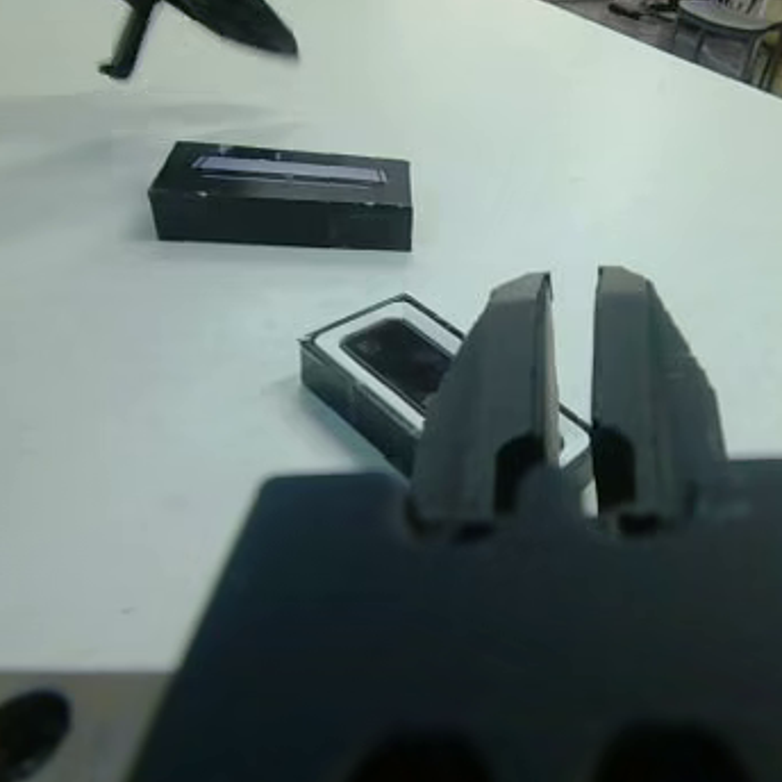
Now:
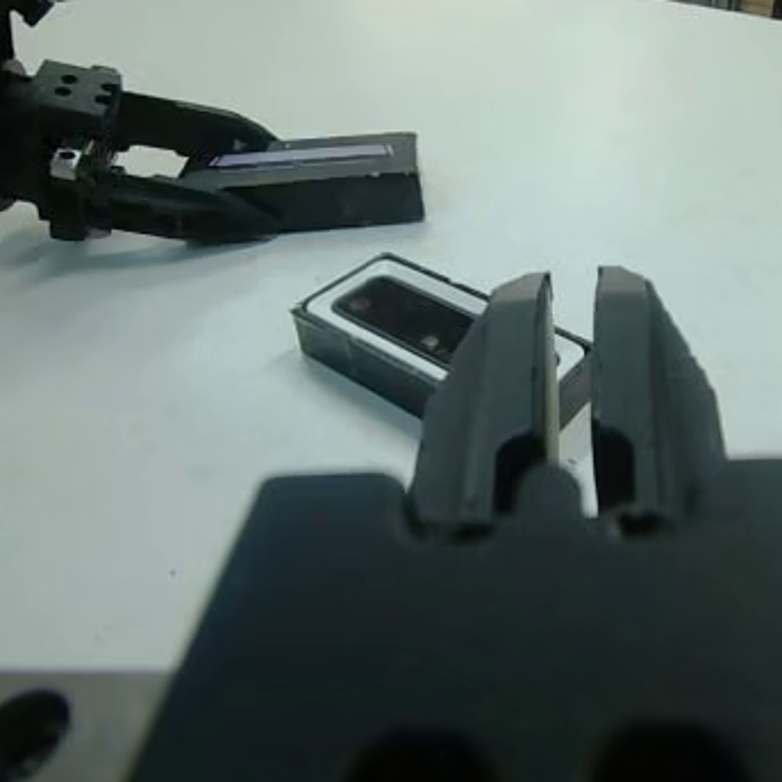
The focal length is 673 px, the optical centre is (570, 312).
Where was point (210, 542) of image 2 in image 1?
[174, 580]
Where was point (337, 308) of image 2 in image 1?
[345, 345]
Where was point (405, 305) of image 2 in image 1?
[414, 355]
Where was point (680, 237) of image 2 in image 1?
[695, 325]
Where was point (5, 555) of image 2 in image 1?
out of view
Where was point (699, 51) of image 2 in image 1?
[736, 128]
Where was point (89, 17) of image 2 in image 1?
out of view
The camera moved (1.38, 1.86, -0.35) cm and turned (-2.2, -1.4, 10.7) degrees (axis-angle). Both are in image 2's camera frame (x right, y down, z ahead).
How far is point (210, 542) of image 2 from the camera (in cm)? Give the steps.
Same point in image 1: (174, 580)
Lens distortion: small
Corrected for the turn = (174, 580) rotated by (2.2, 1.4, -10.7) degrees = (254, 612)
Disparity in y = 612 - 542 = 70 px
Pixels from centre = 612 - 312 = 300 px
Depth = (focal length * move down - pixels from centre * move ahead) / disparity = (673 * 1.86 - 300 * (-0.35)) / 70 = (1251.78 - (-105)) / 70 = 1356.78 / 70 = 19.4 cm
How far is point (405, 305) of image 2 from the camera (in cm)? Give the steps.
Same point in image 1: (414, 355)
Lens distortion: small
Corrected for the turn = (414, 355) rotated by (2.2, 1.4, -10.7) degrees = (440, 356)
Disparity in y = 356 - 305 = 51 px
Pixels from centre = 356 - 312 = 44 px
Depth = (focal length * move down - pixels from centre * move ahead) / disparity = (673 * 1.86 - 44 * (-0.35)) / 51 = (1251.78 - (-15.4)) / 51 = 1267.18 / 51 = 24.8 cm
